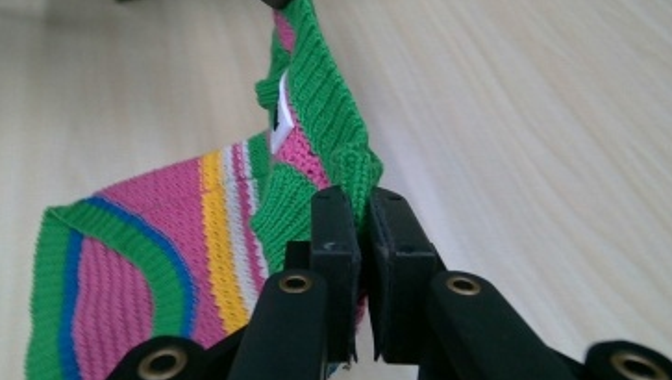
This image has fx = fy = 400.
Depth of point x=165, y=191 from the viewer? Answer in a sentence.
Its depth is about 23.9cm.
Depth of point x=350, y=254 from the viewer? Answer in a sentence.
Its depth is about 7.7cm.
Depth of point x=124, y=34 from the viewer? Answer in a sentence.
Its depth is about 30.7cm.
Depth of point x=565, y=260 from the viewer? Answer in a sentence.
Its depth is about 23.6cm.
